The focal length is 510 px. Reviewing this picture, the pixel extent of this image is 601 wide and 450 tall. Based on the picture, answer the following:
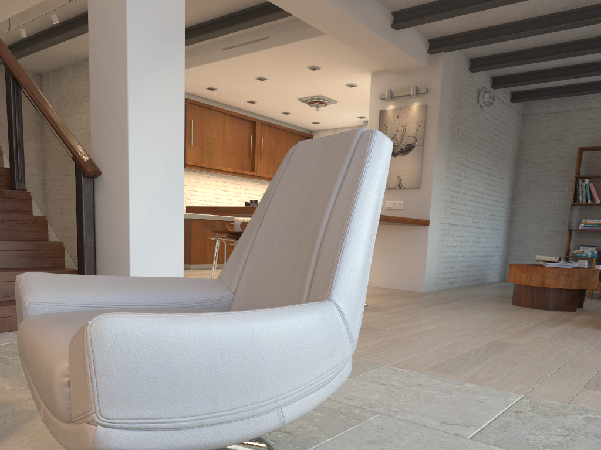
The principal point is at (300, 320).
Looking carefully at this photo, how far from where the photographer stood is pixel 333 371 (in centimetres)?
127

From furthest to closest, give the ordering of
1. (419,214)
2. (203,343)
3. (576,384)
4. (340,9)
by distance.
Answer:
(419,214) → (340,9) → (576,384) → (203,343)

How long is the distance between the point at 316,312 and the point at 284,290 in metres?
0.35

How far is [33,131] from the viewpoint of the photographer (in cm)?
388

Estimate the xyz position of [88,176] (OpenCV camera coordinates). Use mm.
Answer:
(-1430, -976, 3458)

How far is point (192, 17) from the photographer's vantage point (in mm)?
5802

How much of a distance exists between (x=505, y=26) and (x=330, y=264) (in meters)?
5.66

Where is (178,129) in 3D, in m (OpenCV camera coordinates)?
(-0.84, -1.32, 3.53)

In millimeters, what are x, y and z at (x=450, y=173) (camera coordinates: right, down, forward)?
(1976, -1941, 6742)

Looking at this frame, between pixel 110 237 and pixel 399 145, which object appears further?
pixel 399 145

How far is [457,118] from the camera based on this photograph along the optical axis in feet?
21.9

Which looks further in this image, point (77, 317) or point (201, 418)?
point (77, 317)

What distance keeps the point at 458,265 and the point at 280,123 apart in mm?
4775

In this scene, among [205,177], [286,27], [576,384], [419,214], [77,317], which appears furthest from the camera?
[205,177]

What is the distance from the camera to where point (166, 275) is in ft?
11.9

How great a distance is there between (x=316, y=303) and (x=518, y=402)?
1390 millimetres

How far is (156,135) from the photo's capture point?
340 centimetres

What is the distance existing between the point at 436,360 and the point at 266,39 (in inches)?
191

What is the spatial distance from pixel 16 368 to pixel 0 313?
2.97 ft

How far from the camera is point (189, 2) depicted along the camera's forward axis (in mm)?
5401

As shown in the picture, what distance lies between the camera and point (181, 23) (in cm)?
343

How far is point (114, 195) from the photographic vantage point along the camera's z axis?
3.41 metres
